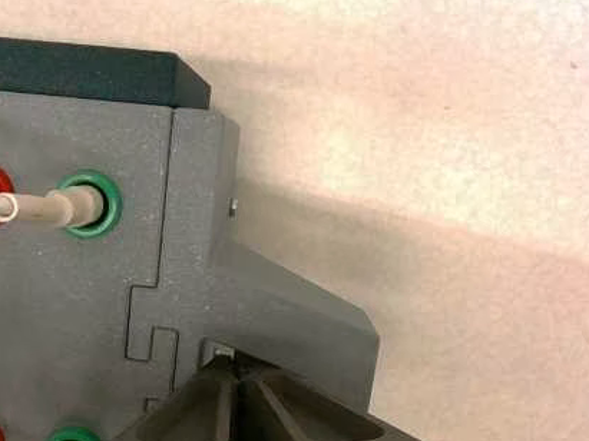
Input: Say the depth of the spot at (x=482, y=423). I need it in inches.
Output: Around 6.5 in.
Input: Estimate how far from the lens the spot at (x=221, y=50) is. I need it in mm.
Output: It's roughly 151 mm from the lens.
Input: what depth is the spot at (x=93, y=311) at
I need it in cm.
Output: 12.6 cm.
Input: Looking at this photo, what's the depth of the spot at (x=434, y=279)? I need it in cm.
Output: It's roughly 16.1 cm from the lens.
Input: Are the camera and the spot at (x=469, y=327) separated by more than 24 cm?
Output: no
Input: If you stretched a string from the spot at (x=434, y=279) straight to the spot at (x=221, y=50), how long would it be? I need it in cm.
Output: roughly 7.8 cm
